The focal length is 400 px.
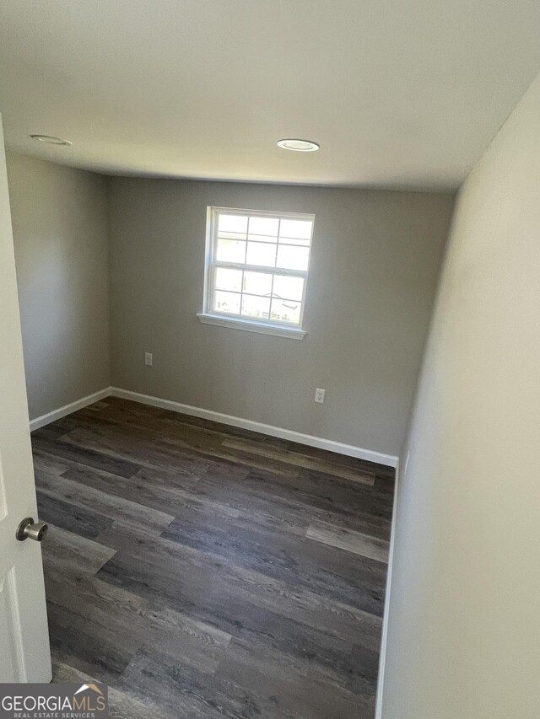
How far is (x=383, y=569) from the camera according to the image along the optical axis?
225 centimetres

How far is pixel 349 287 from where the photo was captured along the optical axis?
3.03 m

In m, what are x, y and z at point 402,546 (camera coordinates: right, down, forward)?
(0.57, 0.81, 1.74)

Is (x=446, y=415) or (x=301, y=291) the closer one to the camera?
(x=446, y=415)

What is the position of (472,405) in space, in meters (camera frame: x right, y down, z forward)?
(0.43, 0.10, 0.86)

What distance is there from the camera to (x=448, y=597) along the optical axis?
770 millimetres

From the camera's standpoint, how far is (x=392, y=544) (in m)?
2.34

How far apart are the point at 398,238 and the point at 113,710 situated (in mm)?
2940

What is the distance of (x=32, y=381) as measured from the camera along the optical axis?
320 cm

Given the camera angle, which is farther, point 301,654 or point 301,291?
point 301,291

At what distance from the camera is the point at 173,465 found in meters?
3.03

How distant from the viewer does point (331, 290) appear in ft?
10.1

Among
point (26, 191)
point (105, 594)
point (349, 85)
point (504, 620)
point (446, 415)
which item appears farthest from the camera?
point (26, 191)

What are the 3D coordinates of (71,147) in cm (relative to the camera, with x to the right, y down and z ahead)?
(-109, -116, 220)

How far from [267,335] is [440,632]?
271 centimetres

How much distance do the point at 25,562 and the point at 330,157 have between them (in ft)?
6.31

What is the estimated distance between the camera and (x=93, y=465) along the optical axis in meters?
2.92

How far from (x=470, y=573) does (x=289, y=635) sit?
152 cm

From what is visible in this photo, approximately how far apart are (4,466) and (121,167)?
7.65 feet

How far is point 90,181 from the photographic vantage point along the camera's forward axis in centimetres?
333

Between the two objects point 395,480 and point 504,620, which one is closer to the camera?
point 504,620

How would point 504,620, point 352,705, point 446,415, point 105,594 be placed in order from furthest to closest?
point 105,594 > point 352,705 > point 446,415 > point 504,620

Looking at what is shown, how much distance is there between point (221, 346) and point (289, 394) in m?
0.73
